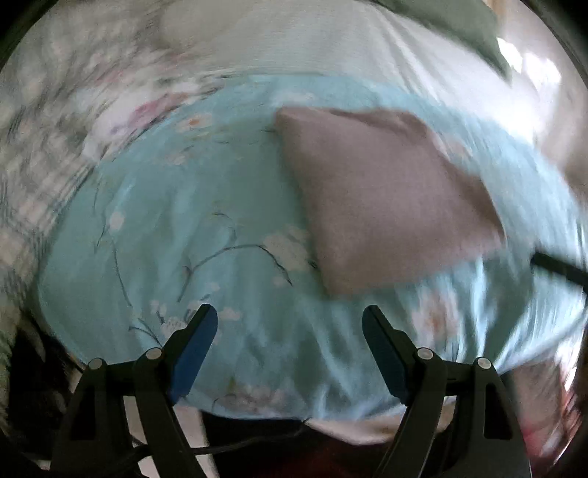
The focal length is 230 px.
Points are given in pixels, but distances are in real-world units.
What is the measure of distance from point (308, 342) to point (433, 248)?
0.125m

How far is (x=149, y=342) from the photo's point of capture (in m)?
0.145

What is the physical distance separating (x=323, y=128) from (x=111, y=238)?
0.289 metres

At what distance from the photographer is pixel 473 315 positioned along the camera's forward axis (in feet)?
0.508

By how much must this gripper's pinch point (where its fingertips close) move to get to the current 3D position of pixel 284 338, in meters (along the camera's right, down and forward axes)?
(-0.003, 0.031, 0.024)

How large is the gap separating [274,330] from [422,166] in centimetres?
22.9

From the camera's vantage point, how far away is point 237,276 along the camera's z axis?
0.179 metres

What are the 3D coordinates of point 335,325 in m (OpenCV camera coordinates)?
(0.034, 0.057, 0.158)

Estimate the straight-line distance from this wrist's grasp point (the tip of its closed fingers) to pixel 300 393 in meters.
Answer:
0.069

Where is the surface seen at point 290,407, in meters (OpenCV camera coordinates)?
(0.001, 0.114, 0.133)

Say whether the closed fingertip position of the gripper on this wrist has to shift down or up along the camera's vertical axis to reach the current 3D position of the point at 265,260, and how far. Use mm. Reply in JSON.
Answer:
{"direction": "up", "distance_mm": 24}

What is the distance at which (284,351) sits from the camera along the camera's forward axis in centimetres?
15.0

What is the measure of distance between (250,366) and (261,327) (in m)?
0.031

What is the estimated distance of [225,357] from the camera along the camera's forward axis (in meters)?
0.147

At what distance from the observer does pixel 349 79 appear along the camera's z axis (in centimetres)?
47.1

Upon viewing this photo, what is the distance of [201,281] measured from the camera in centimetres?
17.5

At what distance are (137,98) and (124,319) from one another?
475mm

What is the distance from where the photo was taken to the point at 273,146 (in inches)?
12.01

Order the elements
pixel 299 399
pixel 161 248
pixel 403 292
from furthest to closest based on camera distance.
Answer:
1. pixel 161 248
2. pixel 403 292
3. pixel 299 399

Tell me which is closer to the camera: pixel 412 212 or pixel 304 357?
pixel 304 357

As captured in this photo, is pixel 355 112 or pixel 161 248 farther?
pixel 355 112

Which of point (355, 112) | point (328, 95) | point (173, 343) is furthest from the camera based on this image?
point (328, 95)

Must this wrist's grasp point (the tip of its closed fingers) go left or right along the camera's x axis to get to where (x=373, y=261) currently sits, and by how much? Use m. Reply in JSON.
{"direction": "right", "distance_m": 0.062}

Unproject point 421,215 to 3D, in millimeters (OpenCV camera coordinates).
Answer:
(121, -29, 182)

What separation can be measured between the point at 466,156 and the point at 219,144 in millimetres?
466

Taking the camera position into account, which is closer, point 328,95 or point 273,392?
point 273,392

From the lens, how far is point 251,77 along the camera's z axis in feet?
1.590
